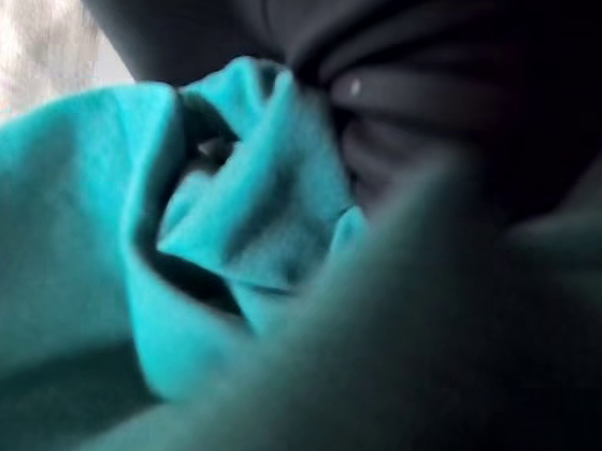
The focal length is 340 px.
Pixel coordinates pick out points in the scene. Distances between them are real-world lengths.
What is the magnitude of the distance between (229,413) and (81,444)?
0.170 feet

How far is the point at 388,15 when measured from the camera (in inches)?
2.49

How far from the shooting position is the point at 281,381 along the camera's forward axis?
0.126 ft

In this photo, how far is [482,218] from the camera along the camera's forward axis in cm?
5.3

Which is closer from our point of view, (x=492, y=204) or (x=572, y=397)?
(x=572, y=397)

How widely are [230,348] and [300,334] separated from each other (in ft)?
0.08

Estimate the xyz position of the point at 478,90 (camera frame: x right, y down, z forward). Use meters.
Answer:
(0.034, -0.026, 0.068)

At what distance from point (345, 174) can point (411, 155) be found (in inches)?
0.52

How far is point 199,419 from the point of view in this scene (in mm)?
37

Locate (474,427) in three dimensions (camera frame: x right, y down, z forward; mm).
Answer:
(19, 22, 35)

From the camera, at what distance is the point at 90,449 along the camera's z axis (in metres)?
0.06

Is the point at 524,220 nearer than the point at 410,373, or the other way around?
the point at 410,373

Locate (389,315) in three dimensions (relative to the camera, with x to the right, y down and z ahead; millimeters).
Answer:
(11, 11, 42)

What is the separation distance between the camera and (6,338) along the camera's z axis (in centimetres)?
6.9

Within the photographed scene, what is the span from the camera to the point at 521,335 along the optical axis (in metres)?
0.04

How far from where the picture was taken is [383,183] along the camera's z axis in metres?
0.07

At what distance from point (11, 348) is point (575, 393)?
100 mm

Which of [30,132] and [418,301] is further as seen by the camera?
[30,132]

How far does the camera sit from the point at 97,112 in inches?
2.93

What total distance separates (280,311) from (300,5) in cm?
6.2
